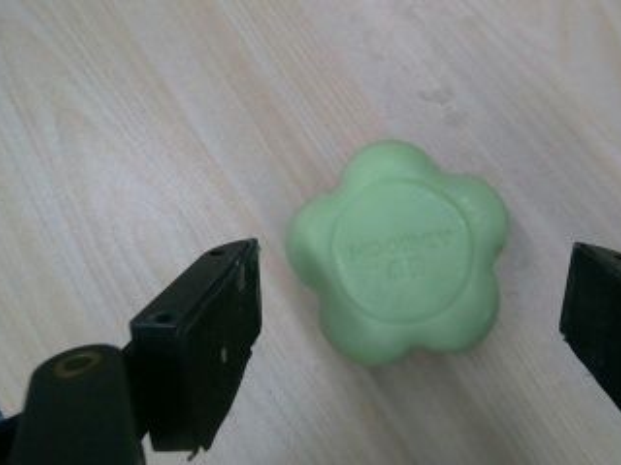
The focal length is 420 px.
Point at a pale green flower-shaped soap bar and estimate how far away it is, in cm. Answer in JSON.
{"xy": [396, 239], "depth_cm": 11.3}
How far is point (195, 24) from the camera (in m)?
0.16
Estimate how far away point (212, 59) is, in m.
0.15
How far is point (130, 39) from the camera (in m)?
0.15
